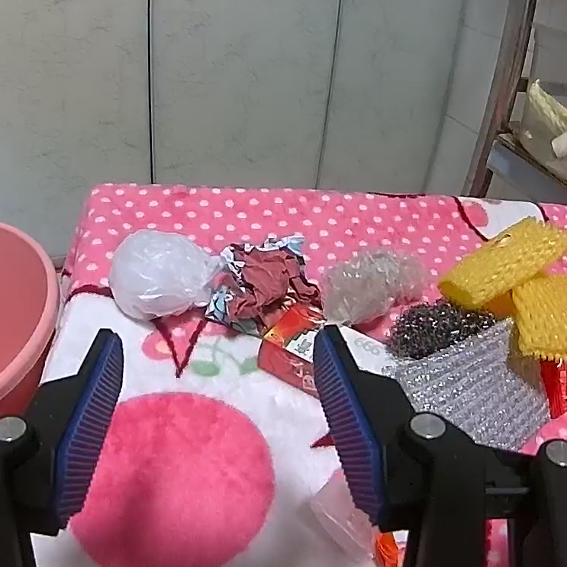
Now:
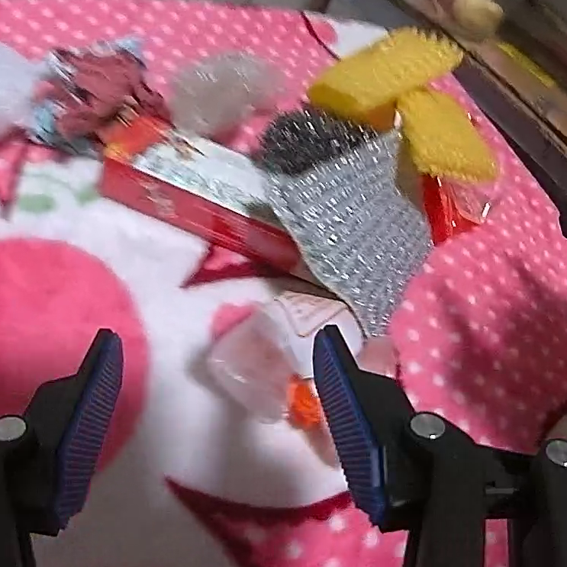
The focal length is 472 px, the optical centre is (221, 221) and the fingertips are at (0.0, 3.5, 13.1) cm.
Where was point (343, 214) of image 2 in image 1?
[448, 395]
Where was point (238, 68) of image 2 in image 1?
[381, 266]
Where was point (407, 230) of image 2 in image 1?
[517, 407]
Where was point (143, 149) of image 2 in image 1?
[294, 335]
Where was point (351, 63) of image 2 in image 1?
[476, 258]
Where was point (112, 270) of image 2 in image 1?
[257, 428]
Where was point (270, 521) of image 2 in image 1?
out of view
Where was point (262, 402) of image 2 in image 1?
[353, 545]
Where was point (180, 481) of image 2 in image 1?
out of view
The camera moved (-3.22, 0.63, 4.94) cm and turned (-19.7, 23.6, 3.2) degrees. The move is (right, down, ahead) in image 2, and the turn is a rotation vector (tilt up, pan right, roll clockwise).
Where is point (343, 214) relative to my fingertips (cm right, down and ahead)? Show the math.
Match in image 1: (448, 395)
Lens distortion: too large to triangulate
Depth by eye ~ 19.8 cm
Right of the camera = (x - centre x) * depth / focal length = (343 - 221) * 19.8 / 472 = 5.1 cm
Down from the camera = (y - centre y) * depth / focal length = (214 - 221) * 19.8 / 472 = -0.3 cm
From the fingertips = (right, down, depth) - fingertips = (5.1, -0.3, 19.8) - (0.0, 3.5, 13.1) = (5.1, -3.8, 6.7) cm
Would closing now pinch that exact spot? no
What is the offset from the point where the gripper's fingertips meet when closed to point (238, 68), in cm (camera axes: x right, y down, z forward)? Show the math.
Match in image 1: (381, 266)
Lens distortion: too large to triangulate
Depth by eye ~ 25.1 cm
Right of the camera ~ 0.9 cm
Down from the camera ~ -8.4 cm
From the fingertips = (right, down, depth) - fingertips = (0.9, -8.4, 25.1) - (0.0, 3.5, 13.1) = (0.9, -11.9, 12.0) cm
Would closing now pinch that exact spot? no
